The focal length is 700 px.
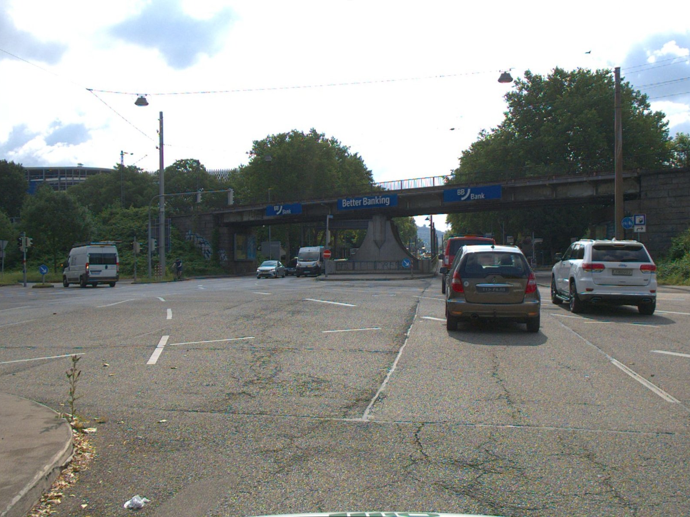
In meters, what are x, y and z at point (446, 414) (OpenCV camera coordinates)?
(1.05, 1.54, 7.23)

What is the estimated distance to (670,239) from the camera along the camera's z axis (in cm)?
3939

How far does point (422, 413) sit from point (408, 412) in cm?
15

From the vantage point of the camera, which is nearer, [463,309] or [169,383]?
[169,383]

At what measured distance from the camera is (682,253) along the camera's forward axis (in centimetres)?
3792

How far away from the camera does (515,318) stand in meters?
13.2

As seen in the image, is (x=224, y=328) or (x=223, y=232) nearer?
(x=224, y=328)

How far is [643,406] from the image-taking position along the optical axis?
7513mm

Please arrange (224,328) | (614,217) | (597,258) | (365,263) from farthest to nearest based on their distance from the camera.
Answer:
(365,263) → (614,217) → (597,258) → (224,328)

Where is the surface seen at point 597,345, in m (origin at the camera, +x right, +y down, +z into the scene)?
(4.41, 1.45, 12.14)

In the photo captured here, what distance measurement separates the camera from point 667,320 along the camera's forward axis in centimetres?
1619

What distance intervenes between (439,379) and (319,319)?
7.33 metres

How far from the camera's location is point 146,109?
3052 cm

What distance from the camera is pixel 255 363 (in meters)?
10.2

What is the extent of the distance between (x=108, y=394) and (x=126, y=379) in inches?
39.1

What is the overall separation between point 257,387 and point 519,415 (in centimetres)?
327

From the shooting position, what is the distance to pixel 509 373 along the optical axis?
31.1 ft

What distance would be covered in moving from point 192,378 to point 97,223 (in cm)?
6656

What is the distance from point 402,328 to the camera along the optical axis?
14.6m

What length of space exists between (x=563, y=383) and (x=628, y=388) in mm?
767

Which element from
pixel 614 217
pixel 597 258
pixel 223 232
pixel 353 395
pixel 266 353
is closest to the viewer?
pixel 353 395

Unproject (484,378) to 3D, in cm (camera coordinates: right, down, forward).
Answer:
(184, 150, 918)
